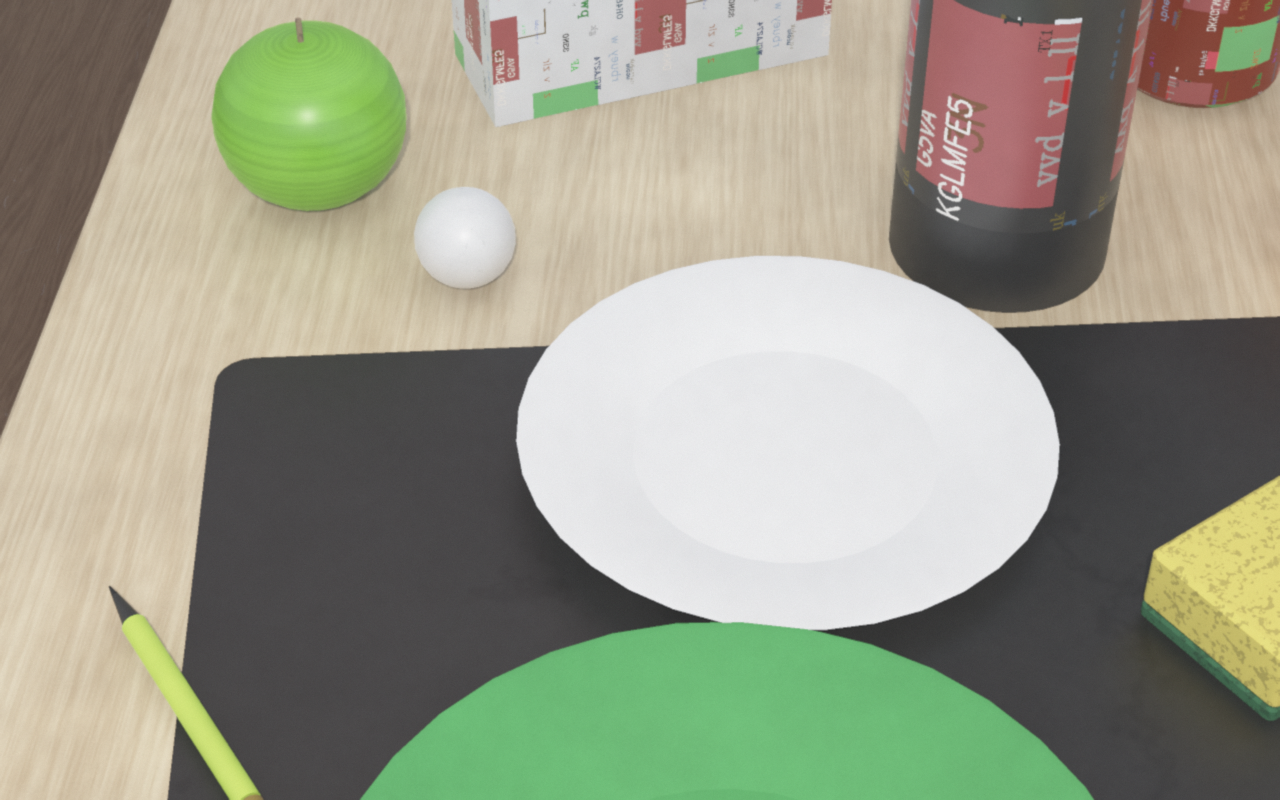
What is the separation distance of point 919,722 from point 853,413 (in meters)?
0.158

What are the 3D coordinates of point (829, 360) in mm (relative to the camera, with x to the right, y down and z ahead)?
(72, -15, 856)

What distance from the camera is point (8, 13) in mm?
2222

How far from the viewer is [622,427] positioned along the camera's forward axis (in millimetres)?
826

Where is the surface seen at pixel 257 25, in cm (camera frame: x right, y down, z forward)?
(-17.5, -17.1, 103.4)

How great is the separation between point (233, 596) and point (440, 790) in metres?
0.125

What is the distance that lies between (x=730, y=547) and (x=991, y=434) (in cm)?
10.8

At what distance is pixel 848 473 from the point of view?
31.96 inches

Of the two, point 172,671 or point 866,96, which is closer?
point 172,671

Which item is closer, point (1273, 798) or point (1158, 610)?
point (1273, 798)

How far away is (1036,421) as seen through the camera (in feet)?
2.673

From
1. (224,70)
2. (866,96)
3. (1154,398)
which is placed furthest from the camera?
(866,96)

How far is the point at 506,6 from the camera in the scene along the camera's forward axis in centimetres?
93.6

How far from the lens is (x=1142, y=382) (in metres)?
0.853

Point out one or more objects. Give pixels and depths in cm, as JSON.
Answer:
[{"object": "ball", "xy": [464, 237], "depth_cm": 86.8}]

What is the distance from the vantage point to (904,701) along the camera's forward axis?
0.714 meters

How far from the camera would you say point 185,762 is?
0.721 m

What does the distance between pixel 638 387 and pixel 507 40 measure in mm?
189
